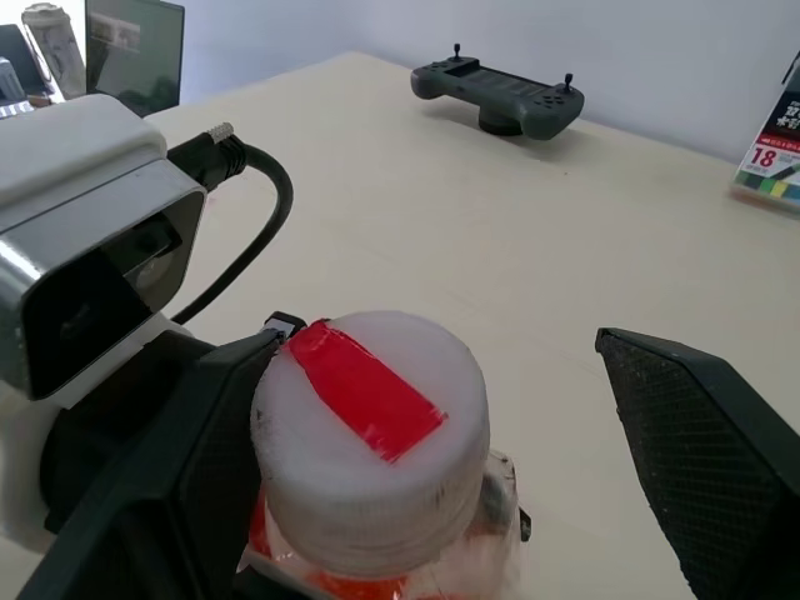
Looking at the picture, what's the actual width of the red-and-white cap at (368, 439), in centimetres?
Somewhere near 3.9 centimetres.

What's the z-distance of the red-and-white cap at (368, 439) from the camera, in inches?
I'd estimate 3.1 inches.

